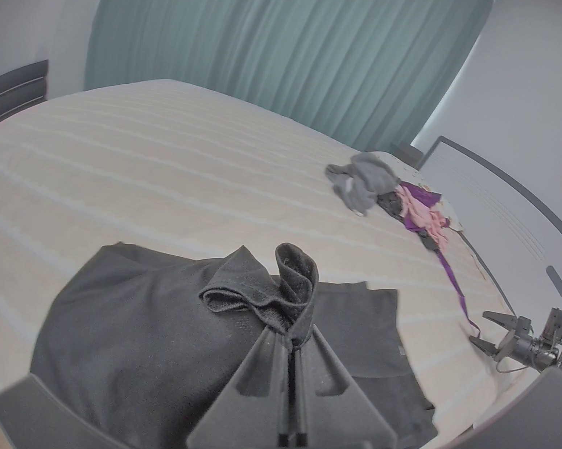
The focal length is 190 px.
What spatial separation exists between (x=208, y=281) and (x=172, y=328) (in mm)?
51

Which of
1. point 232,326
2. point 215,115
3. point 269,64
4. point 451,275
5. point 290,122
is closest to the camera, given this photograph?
point 232,326

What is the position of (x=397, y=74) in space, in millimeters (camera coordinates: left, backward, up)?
(-908, -1086, 1210)

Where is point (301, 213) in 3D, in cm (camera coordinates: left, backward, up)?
(-3.7, -34.3, 2.0)

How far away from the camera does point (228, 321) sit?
13.4 centimetres

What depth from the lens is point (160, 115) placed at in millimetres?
450

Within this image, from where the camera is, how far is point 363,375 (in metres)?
0.144

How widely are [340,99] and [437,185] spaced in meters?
0.994

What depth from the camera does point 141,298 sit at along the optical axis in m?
0.132

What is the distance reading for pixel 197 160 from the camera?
34.6 centimetres

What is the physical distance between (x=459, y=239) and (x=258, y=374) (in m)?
1.166

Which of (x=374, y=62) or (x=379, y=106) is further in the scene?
(x=379, y=106)

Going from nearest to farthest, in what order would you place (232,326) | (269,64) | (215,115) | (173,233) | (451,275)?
(232,326)
(173,233)
(451,275)
(215,115)
(269,64)

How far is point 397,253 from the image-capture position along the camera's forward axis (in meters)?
0.378

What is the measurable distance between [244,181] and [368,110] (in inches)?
60.82

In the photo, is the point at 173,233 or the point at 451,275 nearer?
the point at 173,233

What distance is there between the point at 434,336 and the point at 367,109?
1.663m

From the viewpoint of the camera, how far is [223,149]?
0.419 m

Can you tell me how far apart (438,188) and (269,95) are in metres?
1.434

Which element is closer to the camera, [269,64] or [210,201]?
[210,201]

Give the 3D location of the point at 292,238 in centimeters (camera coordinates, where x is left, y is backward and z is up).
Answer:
(-1.7, -28.5, -2.1)

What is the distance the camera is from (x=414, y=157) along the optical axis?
4.149 ft

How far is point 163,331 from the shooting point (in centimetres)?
11.9
